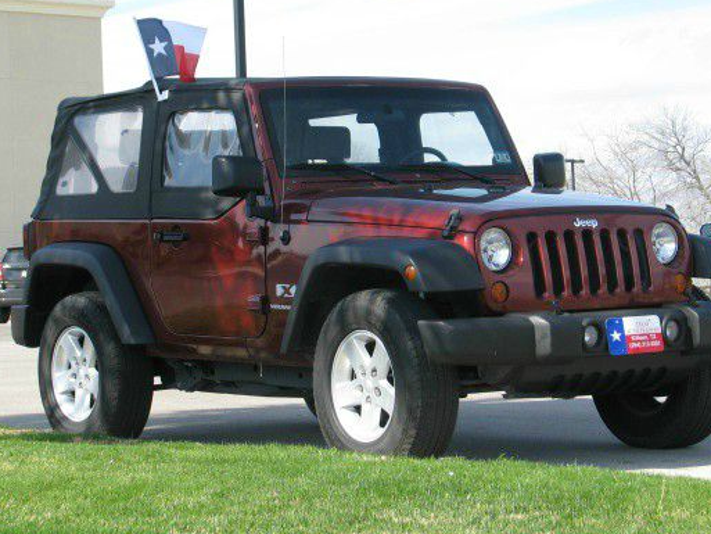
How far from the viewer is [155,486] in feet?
22.3

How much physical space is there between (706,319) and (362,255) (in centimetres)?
183

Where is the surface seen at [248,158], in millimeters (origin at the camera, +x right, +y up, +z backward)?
(-579, 586, -8537)

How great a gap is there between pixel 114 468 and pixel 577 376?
233cm

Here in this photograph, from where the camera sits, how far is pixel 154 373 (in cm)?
992

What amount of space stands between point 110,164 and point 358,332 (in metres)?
2.74

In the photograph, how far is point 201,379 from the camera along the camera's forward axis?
378 inches

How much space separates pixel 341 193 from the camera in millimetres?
8512

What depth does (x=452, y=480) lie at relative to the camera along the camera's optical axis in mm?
6722

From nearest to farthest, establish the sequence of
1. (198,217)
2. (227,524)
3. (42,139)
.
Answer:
(227,524) → (198,217) → (42,139)

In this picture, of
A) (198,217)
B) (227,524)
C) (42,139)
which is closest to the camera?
(227,524)

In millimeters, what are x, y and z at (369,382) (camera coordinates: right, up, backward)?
(70, -580, -7917)

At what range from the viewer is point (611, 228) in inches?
318

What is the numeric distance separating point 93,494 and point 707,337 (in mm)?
3302

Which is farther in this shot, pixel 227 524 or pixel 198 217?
pixel 198 217

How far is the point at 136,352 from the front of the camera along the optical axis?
9715 mm

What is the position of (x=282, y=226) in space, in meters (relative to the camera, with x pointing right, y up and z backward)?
(-0.40, 0.22, -8.50)

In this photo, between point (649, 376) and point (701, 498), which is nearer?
point (701, 498)

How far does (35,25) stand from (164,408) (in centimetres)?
3478

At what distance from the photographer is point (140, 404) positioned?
382 inches

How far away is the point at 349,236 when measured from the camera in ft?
26.4

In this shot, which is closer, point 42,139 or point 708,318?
point 708,318

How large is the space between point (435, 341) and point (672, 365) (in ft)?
4.81
